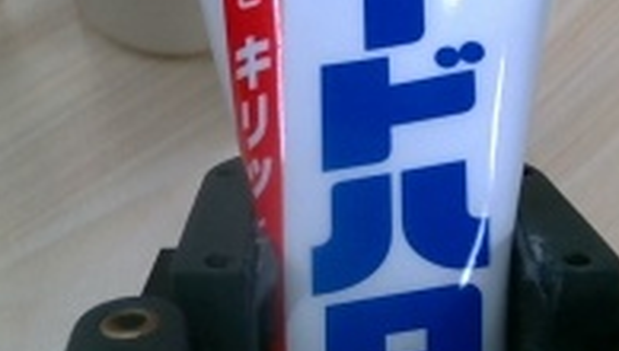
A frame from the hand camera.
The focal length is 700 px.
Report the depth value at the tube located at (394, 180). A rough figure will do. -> 0.08 m
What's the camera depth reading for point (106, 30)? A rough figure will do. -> 0.20 m
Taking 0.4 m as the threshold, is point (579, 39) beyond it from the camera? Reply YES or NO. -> NO
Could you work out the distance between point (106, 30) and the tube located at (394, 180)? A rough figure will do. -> 0.14 m
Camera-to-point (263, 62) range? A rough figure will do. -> 0.08 m
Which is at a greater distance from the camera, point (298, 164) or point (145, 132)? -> point (145, 132)
